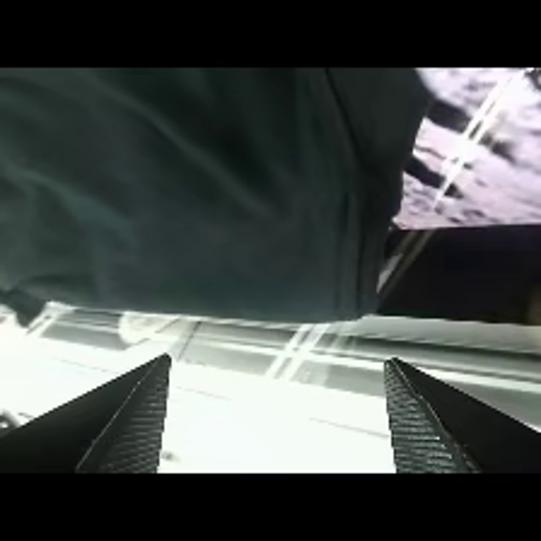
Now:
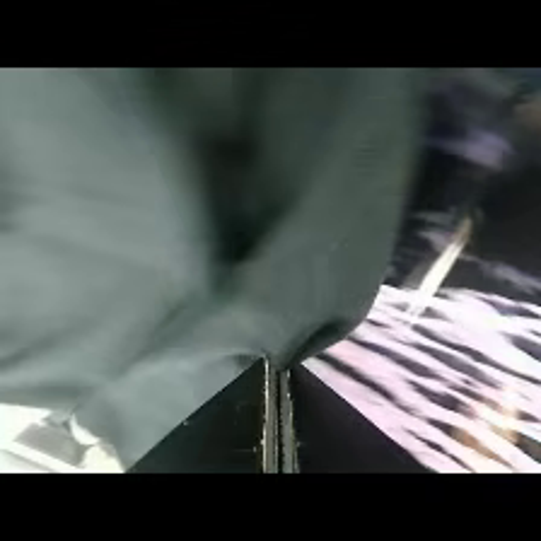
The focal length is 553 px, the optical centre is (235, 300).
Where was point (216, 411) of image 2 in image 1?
on the gripper
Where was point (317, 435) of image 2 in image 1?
on the gripper
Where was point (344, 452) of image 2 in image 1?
on the gripper
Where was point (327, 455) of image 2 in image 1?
on the gripper
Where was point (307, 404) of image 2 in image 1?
on the gripper
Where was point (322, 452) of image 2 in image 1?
on the gripper
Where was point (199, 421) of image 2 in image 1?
on the gripper
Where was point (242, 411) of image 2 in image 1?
on the gripper
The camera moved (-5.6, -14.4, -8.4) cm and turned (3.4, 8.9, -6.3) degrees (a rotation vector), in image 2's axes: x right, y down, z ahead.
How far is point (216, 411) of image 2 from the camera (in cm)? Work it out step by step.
Match in image 1: it moves with the camera, so can't triangulate
Depth by eye: about 13.0 cm
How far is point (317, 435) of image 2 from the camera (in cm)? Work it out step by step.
Match in image 1: it moves with the camera, so can't triangulate
Depth by eye: about 11.9 cm
